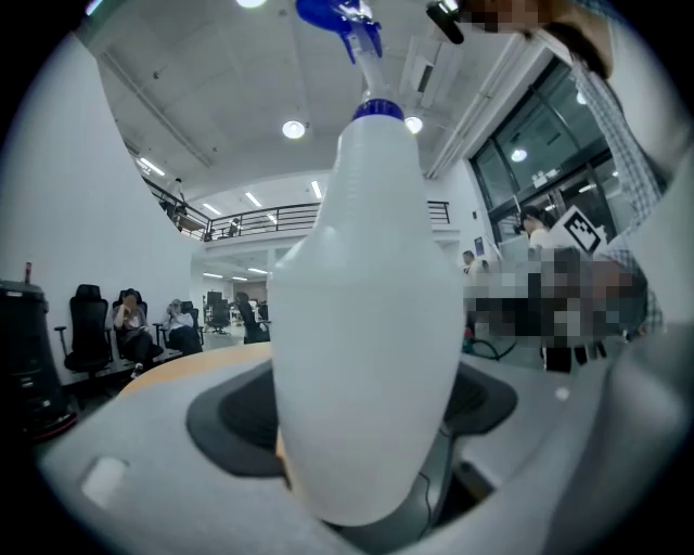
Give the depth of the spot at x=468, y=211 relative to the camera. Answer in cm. It's roughly 296 centimeters from the lens.
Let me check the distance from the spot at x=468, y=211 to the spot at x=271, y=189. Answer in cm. Somewhere around 541 centimeters.
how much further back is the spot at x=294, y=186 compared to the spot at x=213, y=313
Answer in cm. 83 centimeters.
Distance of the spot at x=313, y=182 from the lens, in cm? Approximately 445 centimeters.
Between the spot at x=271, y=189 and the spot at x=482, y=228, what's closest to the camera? The nearer one is the spot at x=482, y=228.
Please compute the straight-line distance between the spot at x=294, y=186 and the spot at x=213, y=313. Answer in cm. Close to 443 centimeters.
